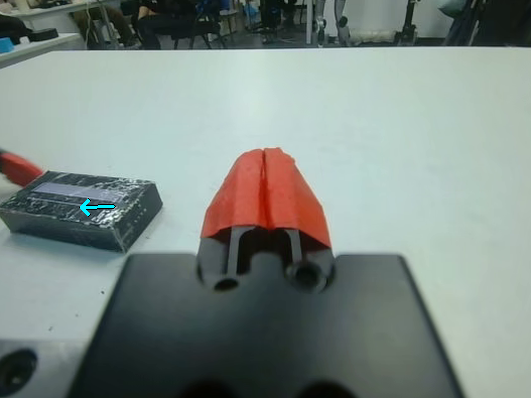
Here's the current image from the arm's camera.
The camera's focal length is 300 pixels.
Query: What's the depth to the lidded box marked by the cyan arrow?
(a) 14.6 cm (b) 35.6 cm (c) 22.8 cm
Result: (c) 22.8 cm
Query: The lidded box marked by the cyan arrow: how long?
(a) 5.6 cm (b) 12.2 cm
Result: (b) 12.2 cm
